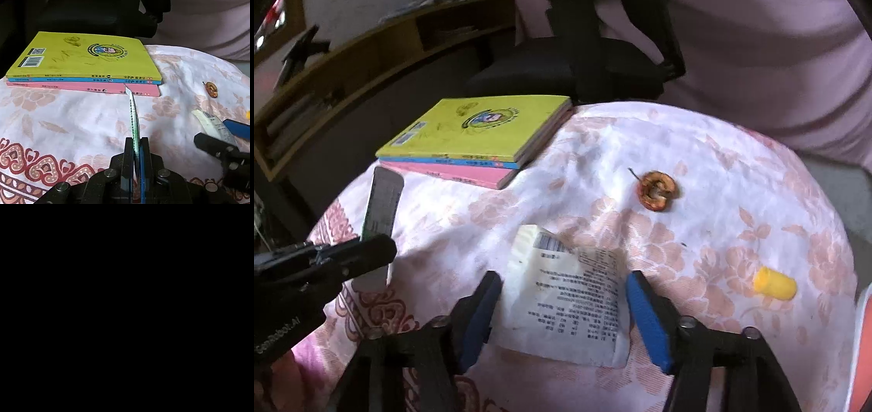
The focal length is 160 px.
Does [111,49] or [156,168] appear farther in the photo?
[111,49]

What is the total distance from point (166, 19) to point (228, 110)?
2.752ft

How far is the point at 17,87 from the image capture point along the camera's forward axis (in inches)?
6.30

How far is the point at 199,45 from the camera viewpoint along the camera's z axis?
0.975 m

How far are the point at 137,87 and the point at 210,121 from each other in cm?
10.1

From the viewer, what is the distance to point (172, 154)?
138 mm

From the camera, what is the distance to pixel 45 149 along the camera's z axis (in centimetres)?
12.0

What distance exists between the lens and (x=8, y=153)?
0.104 m

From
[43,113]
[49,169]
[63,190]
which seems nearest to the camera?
[63,190]

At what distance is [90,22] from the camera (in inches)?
14.95

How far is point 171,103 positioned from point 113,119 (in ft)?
0.243

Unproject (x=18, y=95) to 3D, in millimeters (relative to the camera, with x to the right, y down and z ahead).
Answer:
(-125, -8, 152)

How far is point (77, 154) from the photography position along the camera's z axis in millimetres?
124

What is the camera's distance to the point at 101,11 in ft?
1.458

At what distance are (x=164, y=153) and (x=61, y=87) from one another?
13.5 cm

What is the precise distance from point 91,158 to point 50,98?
8.4 cm

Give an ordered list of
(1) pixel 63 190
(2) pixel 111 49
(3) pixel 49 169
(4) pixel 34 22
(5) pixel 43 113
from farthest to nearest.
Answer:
(4) pixel 34 22 → (2) pixel 111 49 → (5) pixel 43 113 → (3) pixel 49 169 → (1) pixel 63 190

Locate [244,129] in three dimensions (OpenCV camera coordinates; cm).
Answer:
(15.7, 3.7, 15.8)

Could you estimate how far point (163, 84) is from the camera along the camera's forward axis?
0.207 meters

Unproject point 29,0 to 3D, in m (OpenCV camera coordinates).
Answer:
(-0.647, -0.666, 0.724)

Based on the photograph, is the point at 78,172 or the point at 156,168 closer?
the point at 156,168

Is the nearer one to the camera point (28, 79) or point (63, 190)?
point (63, 190)

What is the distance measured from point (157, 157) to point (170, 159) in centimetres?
4.6
